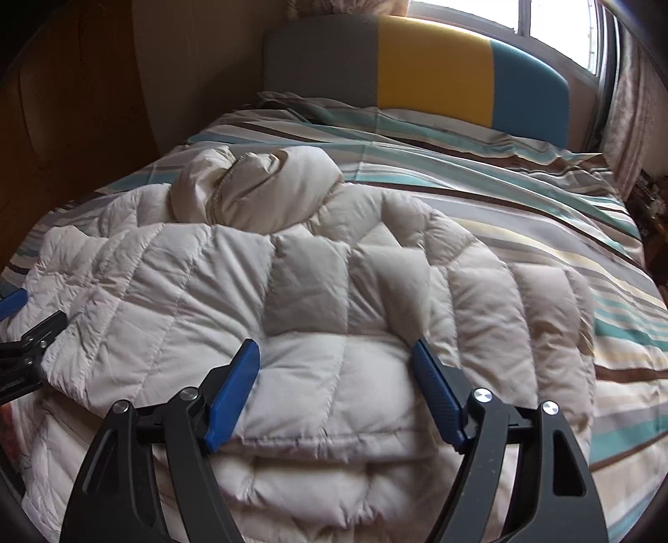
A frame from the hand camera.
Looking at this photo, is the surface at (327, 482) farther from the camera than the surface at (428, 273)?
nope
Looking at this photo, is the surface at (393, 270) farther from the camera than the surface at (237, 149)?
nope
Looking at this photo, is the surface at (251, 483) farther from the camera than the surface at (544, 275)?
nope
